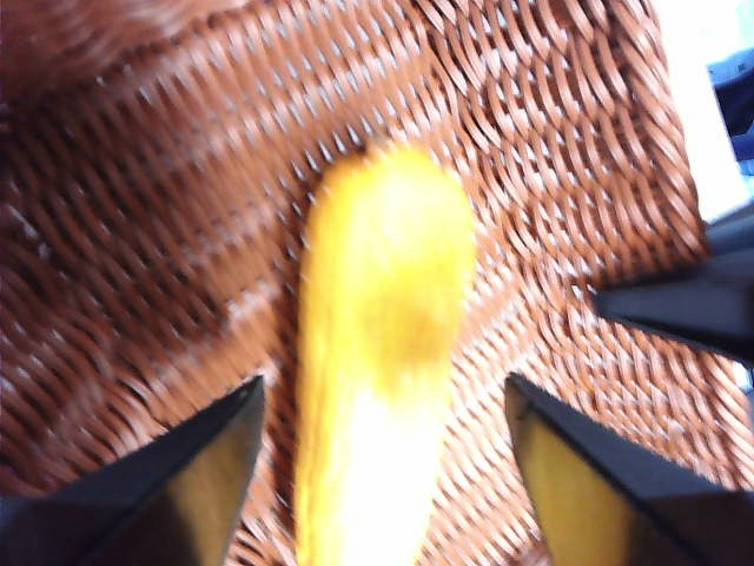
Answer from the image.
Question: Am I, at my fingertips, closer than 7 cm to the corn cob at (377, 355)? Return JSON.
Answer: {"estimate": true}

